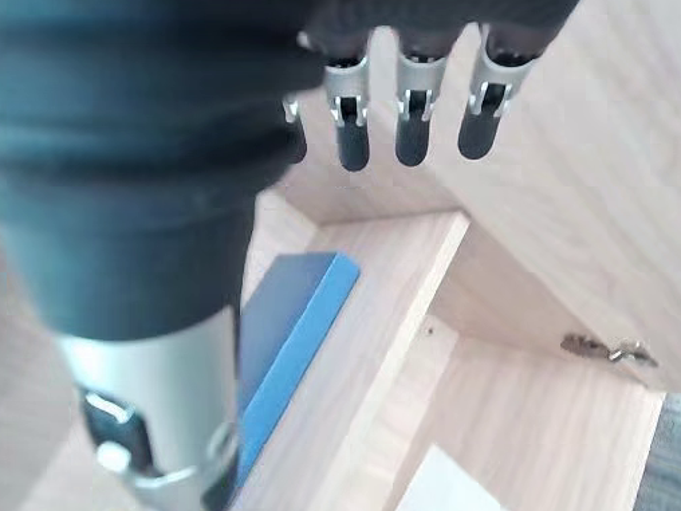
(1) Depth of the spot at (191, 290) from the viewer? (Unit: centimeters)
Solution: 6.3
(2) So how far away from us is the spot at (333, 462) in this picture? (Unit: centimeters)
Solution: 27.3
(3) Could you figure out which of the spot at (32, 382) and the spot at (409, 189) is farther away?
Solution: spot at (32, 382)
(4) Estimate the real-world distance between the spot at (409, 189) and the spot at (142, 333). (Unit: centimeters)
Solution: 32.5
(5) Camera distance of the spot at (142, 333)? (Unit: centimeters)
Solution: 6.3
